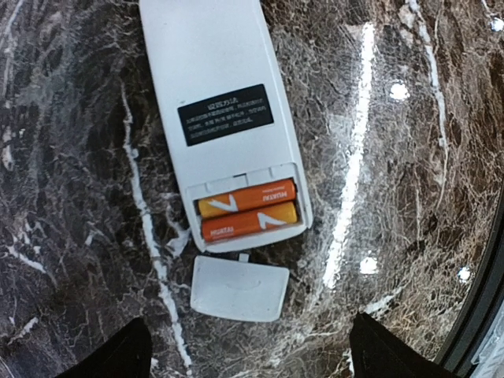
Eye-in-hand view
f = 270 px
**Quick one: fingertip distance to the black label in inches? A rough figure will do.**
Close to 3 in.

